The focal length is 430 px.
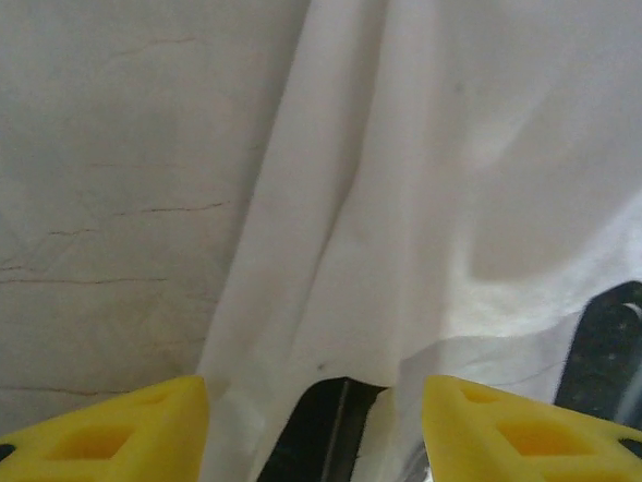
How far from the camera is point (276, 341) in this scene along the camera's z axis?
0.343 feet

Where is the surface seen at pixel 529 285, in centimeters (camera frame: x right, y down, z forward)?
(6.7, 1.4, 13.8)

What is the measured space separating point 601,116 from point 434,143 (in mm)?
67

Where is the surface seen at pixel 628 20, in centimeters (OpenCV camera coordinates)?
(9.8, -7.1, 13.7)

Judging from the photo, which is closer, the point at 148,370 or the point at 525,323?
the point at 148,370

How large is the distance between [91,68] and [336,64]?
0.167 ft

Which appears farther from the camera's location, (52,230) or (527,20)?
(527,20)

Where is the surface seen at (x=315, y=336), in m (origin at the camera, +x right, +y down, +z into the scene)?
(-0.001, 0.024, 0.106)

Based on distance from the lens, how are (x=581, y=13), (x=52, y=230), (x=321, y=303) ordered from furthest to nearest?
(x=581, y=13) → (x=321, y=303) → (x=52, y=230)

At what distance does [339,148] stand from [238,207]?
28 millimetres

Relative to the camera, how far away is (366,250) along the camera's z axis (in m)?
0.108

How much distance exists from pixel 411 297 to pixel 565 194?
6.4 centimetres

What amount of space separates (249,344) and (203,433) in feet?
0.071

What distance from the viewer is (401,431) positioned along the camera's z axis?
122 mm

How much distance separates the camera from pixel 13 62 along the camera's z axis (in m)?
0.073

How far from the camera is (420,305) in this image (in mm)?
121

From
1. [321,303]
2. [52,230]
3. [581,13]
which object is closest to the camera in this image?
[52,230]

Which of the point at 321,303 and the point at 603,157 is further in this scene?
the point at 603,157

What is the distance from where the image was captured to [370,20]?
0.098 metres

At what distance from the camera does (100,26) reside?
0.078 metres

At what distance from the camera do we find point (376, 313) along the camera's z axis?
0.111 meters

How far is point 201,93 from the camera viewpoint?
3.47 inches

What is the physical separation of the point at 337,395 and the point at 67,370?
2.47 inches
